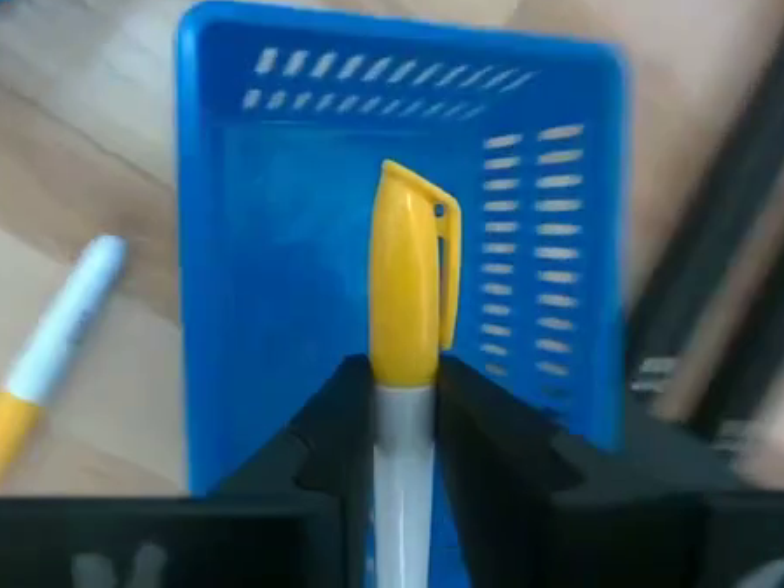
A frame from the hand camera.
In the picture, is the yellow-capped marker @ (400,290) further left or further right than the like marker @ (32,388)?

Right.

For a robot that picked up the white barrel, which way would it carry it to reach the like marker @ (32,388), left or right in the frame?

Left.

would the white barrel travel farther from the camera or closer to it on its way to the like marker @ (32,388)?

Farther.

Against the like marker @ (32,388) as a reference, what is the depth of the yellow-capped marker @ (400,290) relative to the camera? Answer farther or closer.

Closer.

